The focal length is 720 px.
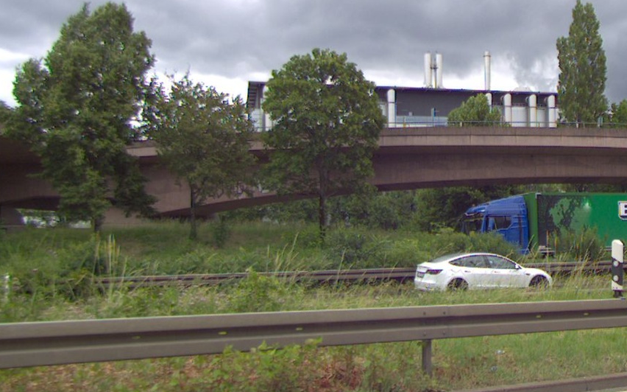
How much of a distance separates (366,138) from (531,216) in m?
12.0

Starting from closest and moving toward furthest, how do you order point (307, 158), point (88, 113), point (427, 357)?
point (427, 357), point (88, 113), point (307, 158)

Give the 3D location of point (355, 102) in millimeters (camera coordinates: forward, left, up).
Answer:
(46553, -2781, 5738)

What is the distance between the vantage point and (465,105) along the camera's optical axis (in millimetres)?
63598

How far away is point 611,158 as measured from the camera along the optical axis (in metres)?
48.4

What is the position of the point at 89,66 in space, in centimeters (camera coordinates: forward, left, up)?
(4118, 1161, 652)

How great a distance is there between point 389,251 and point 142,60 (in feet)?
73.3

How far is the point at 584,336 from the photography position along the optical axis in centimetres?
839

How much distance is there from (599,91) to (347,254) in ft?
153

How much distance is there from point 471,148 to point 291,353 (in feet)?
149

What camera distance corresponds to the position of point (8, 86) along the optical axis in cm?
4125

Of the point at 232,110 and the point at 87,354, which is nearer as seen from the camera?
the point at 87,354

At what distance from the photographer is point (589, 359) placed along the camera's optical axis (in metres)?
7.18

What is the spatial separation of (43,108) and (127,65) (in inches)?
188

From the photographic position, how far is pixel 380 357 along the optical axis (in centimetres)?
743

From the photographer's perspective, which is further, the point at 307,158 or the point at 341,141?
the point at 341,141

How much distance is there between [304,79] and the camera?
41.8 metres

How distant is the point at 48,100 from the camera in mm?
39387

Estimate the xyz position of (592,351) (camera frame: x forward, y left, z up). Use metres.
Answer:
(7.83, -3.17, -1.69)

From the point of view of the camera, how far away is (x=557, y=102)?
6426cm

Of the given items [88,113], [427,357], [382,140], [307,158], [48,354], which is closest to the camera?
[48,354]

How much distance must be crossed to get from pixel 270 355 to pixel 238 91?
127 feet

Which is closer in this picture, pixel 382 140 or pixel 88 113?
pixel 88 113
